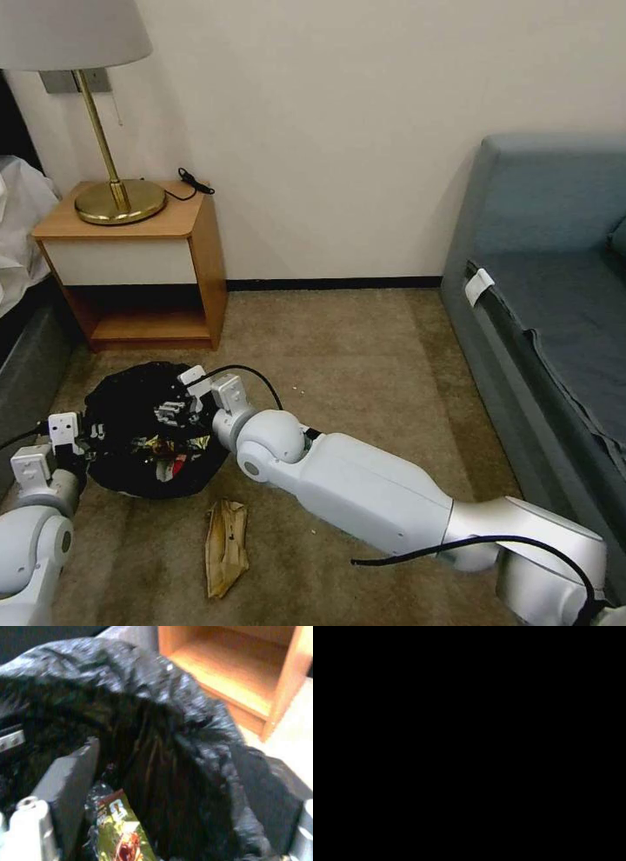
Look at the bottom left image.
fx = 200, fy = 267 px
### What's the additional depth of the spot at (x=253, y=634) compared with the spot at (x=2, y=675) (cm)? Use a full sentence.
How much farther the spot at (x=253, y=634) is than the spot at (x=2, y=675) from the camera: 54.9 cm.

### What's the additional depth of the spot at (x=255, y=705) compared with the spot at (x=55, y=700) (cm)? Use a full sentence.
How much farther the spot at (x=255, y=705) is than the spot at (x=55, y=700) from the camera: 34.8 cm.

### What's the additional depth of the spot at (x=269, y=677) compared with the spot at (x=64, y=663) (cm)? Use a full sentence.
How much farther the spot at (x=269, y=677) is than the spot at (x=64, y=663) from the camera: 41.2 cm.

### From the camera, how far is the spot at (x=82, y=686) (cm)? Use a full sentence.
The z-distance from the camera to the spot at (x=82, y=686) is 18.9 cm.

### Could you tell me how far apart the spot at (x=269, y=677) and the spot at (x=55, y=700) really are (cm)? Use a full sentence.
A string stretched from the spot at (x=269, y=677) to the spot at (x=55, y=700) would measure 60.7 cm.

